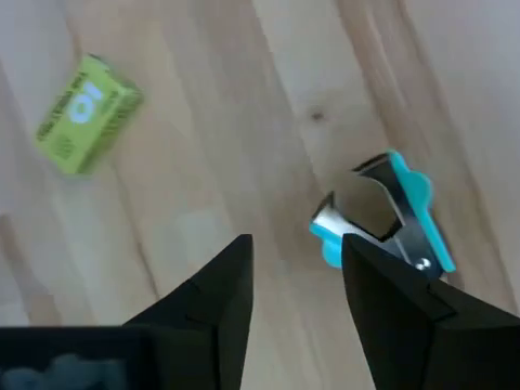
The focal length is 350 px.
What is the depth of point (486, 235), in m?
0.137
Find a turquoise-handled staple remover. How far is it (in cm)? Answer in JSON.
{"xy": [412, 242], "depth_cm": 12.5}
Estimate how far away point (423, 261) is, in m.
0.124
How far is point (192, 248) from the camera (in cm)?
16.6
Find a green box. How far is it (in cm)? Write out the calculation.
Position in the image: (96, 104)
Edge pixels: (55, 164), (116, 74)
Size in the image = sqrt((116 - 55)**2 + (164 - 74)**2) = 109 px
True size ~ 5.2 cm
Distance = focal length * true size / size in the image = 350 * 5.2 / 109 = 16.7 cm
